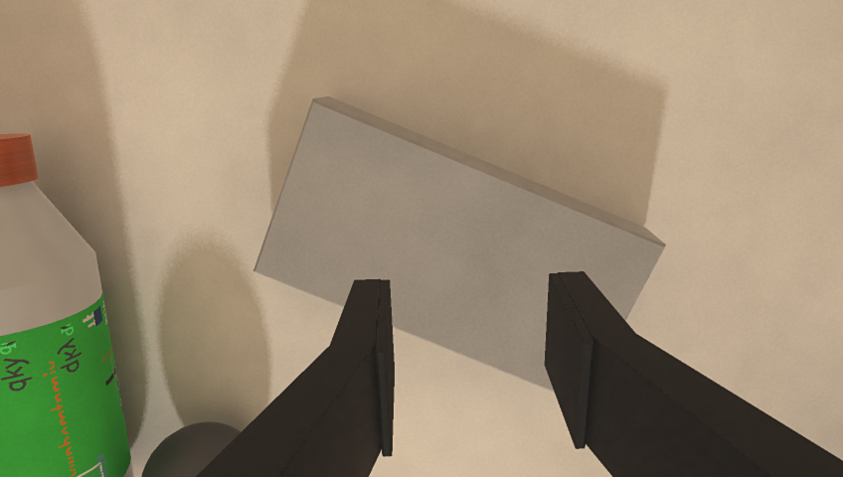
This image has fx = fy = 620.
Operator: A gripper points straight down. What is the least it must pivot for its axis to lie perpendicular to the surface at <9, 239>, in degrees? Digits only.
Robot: 57
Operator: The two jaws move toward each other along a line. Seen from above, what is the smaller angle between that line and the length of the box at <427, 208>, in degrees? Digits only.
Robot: 24
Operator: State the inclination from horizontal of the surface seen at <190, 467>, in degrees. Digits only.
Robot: 50
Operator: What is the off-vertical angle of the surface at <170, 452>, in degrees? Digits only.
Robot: 25
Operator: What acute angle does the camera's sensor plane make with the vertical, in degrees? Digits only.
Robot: 75
